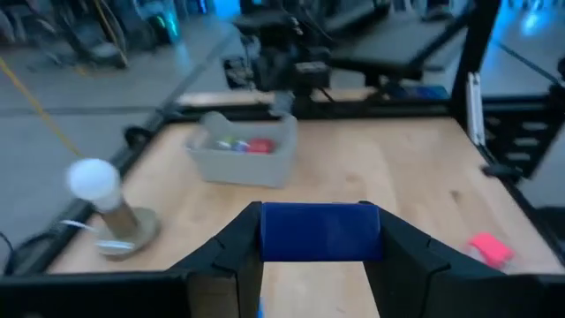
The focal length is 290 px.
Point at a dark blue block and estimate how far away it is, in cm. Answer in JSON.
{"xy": [312, 232], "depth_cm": 8.9}
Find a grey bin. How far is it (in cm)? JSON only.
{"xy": [226, 166], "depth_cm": 52.3}
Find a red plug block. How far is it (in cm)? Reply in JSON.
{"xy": [489, 251], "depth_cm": 36.1}
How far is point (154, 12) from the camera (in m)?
4.333
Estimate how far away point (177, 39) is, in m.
4.659
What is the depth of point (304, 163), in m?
0.589
